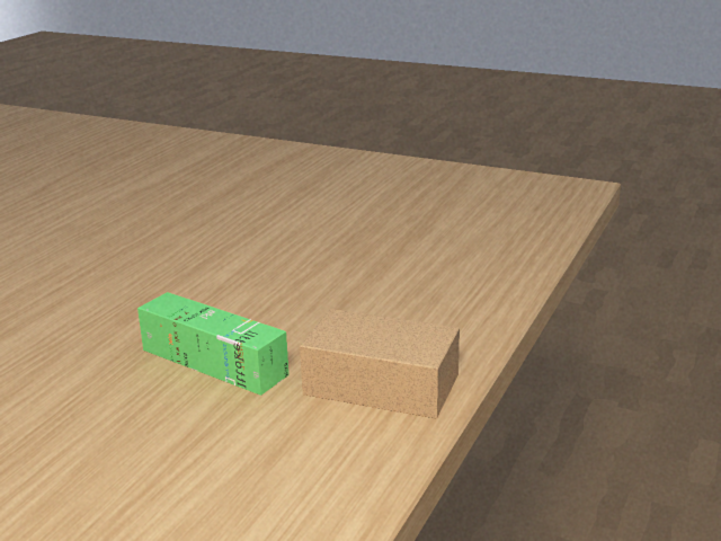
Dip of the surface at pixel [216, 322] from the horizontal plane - 0°
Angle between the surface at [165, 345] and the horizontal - 90°
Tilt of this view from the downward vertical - 65°
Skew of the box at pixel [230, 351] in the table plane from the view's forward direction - 55°
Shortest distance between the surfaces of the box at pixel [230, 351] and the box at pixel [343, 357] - 2.0 centimeters
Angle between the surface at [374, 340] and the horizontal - 0°
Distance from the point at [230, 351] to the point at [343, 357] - 8.7 centimeters
